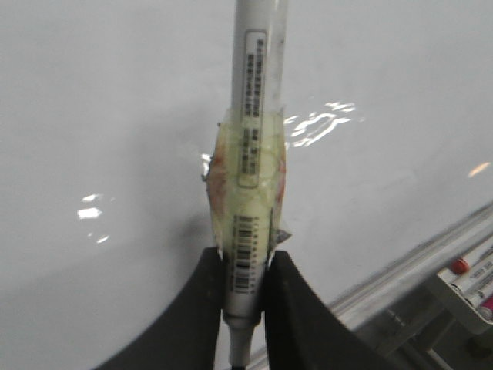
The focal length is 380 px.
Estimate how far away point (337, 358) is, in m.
0.06
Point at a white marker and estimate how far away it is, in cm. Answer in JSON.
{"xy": [245, 177], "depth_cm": 8.8}
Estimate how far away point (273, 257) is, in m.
0.10
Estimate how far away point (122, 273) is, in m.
0.14
